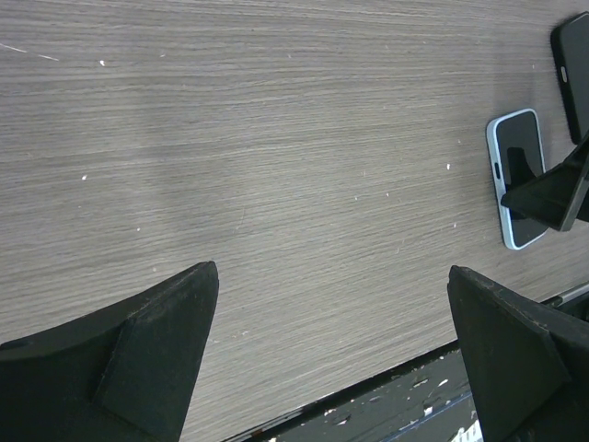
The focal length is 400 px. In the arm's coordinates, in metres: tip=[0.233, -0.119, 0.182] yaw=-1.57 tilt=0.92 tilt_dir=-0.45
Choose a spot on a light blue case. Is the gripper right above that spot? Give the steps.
Light blue case: pixel (494, 123)
Where the gripper would land: (219, 231)
Error right in the image ≈ 0.287 m
Error up in the image ≈ 0.102 m
Image right, in the arm's axes = (cos(yaw), sin(yaw)) = (cos(-1.57), sin(-1.57)) = (0.001, -1.000)
Image up, in the arm's axes = (-sin(yaw), cos(yaw)) = (1.000, 0.001)
Move = error right · image right + error up · image up = 0.287 · (0.001, -1.000) + 0.102 · (1.000, 0.001) = (0.102, -0.287) m
New position = tip + move = (0.233, -0.119) + (0.102, -0.287) = (0.335, -0.406) m
Length of the move = √(0.102² + (-0.287)²) = 0.305 m
Lined up (within 0.02 m)? 0.305 ≥ 0.02, so no
